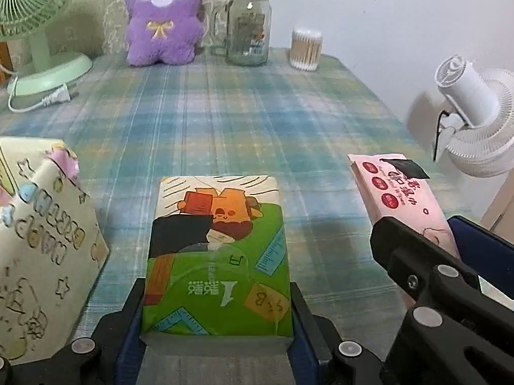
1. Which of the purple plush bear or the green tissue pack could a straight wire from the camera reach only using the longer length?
the purple plush bear
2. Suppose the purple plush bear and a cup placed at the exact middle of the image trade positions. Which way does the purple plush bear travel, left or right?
right
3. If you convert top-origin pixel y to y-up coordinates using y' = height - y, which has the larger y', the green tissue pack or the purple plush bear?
the purple plush bear
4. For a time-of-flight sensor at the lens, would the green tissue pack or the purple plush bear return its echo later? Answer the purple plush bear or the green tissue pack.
the purple plush bear
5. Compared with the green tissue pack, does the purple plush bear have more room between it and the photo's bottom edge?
yes
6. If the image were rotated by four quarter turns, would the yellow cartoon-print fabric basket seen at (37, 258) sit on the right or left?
left
